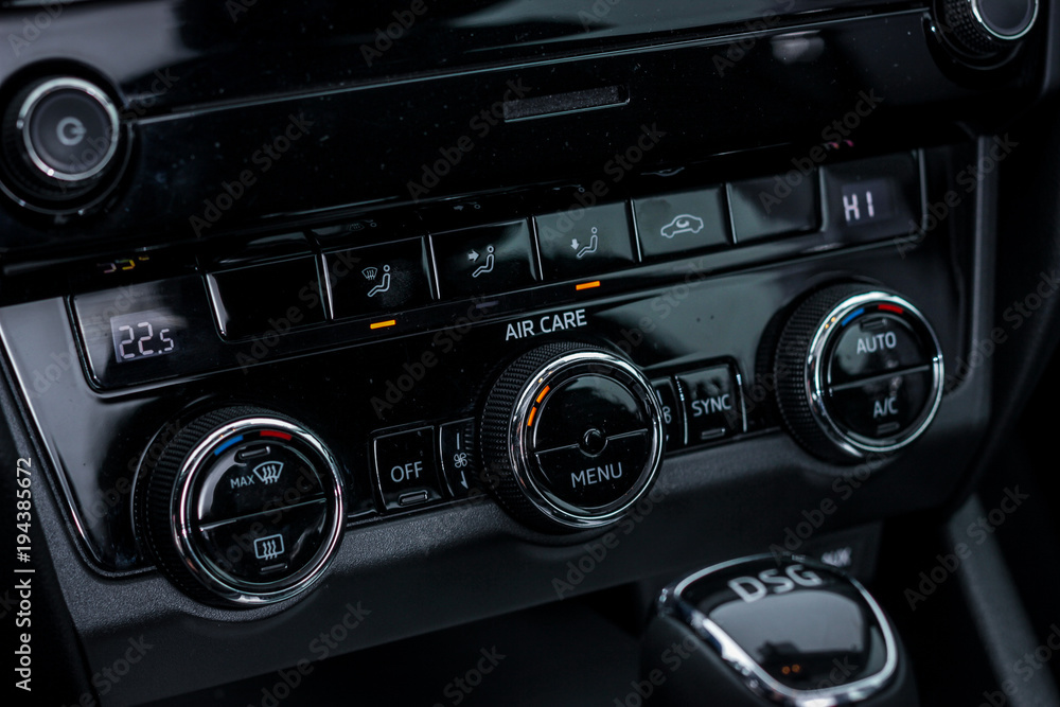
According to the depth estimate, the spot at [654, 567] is 38.2 cm from the camera.
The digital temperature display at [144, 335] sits 33.9 cm from the camera.
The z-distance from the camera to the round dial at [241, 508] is 33.1 cm.
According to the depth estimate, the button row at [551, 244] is 36.2 cm from the camera.
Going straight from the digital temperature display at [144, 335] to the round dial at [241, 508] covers 4.5 cm.
